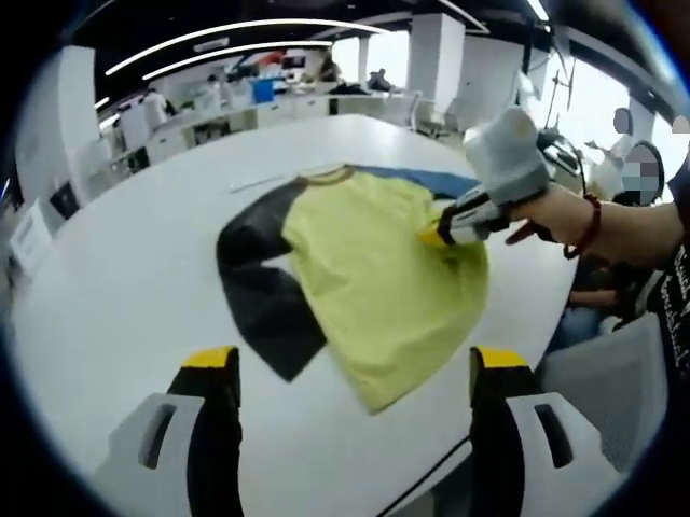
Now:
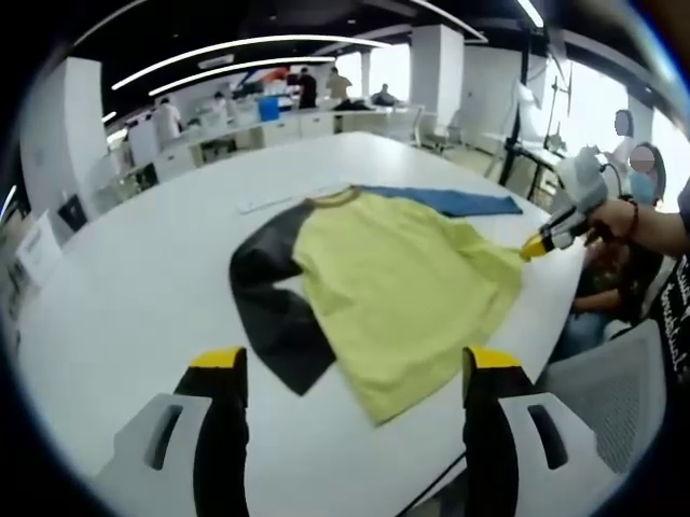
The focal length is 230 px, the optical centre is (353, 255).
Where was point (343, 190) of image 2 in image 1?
[337, 169]
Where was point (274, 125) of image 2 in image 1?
[268, 107]
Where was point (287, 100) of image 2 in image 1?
[282, 83]
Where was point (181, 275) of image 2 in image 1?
[169, 255]
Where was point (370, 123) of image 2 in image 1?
[365, 106]
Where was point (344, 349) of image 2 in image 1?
[336, 331]
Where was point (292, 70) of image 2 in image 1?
[288, 54]
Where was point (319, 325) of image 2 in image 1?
[309, 306]
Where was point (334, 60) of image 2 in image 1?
[331, 45]
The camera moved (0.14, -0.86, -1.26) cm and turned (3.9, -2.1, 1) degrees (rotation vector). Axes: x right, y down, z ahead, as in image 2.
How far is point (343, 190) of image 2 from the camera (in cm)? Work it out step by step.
Same point in image 1: (337, 169)
Lens distortion: small
Corrected for the turn = (337, 169) rotated by (-3.9, 2.1, -1) degrees = (344, 187)
Parallax in y = 187 - 190 = -3 px, too small to triangulate
Estimated depth: about 52.8 cm
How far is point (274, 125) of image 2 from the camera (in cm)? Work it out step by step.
Same point in image 1: (268, 107)
Lens distortion: too large to triangulate
Estimated depth: about 191.1 cm
